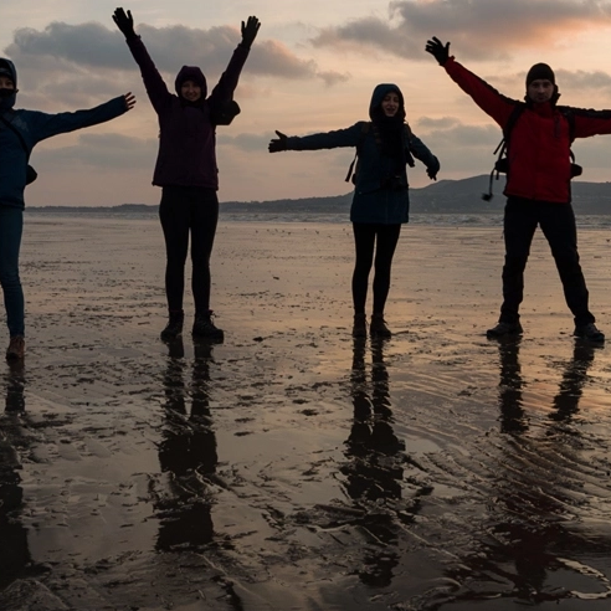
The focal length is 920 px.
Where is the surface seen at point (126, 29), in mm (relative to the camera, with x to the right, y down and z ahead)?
(-1722, -2661, 8510)

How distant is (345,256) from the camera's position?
22.4 meters

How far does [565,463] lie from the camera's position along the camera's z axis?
4949 mm

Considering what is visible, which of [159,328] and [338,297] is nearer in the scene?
[159,328]

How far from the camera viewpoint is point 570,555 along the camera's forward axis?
12.1ft

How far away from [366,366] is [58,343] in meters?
2.84

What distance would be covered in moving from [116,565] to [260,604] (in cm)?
58

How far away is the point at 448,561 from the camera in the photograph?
11.7ft

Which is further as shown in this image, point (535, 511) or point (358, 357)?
point (358, 357)

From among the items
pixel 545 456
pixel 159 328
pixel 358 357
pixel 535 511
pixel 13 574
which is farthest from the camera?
pixel 159 328

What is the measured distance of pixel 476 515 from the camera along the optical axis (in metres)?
4.09

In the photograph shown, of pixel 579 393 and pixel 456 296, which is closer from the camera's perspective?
pixel 579 393

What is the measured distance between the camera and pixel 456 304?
12.2 m

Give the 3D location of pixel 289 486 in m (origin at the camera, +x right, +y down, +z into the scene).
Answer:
(-0.09, 0.81, 4.34)

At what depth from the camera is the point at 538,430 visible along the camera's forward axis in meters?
5.63

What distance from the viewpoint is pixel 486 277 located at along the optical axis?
1651cm

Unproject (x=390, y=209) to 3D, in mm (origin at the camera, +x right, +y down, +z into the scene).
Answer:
(861, -1013, 9675)

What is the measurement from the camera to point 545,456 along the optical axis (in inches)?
200

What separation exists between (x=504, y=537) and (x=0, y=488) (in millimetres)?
2150

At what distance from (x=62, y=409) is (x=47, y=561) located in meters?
2.52

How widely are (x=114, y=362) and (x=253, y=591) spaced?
4507 mm

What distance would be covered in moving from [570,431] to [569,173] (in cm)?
474

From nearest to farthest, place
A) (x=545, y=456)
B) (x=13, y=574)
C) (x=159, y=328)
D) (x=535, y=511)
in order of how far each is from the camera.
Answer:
(x=13, y=574)
(x=535, y=511)
(x=545, y=456)
(x=159, y=328)
